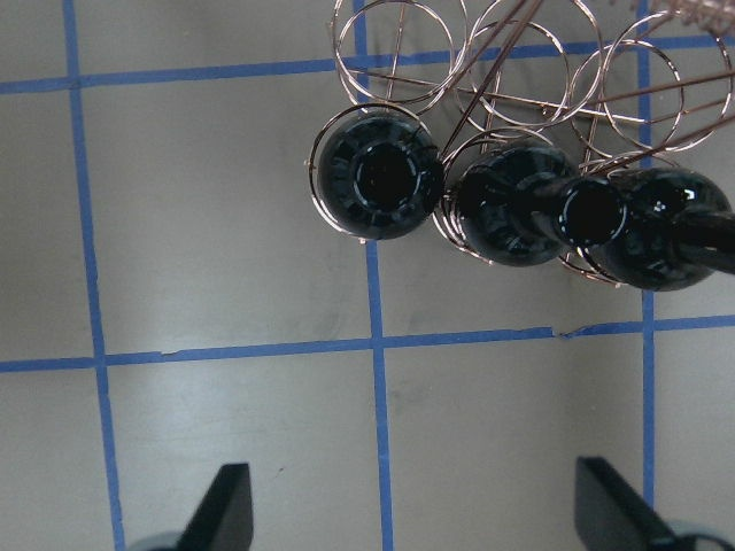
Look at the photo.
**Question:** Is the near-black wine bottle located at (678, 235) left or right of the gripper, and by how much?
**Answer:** Estimate: 14.2cm to the right.

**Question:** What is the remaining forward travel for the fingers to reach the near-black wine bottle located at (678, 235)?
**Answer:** 11.1cm in the pointing direction.

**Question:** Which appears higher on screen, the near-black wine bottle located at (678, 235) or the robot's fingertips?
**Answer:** The near-black wine bottle located at (678, 235) is higher in the image.

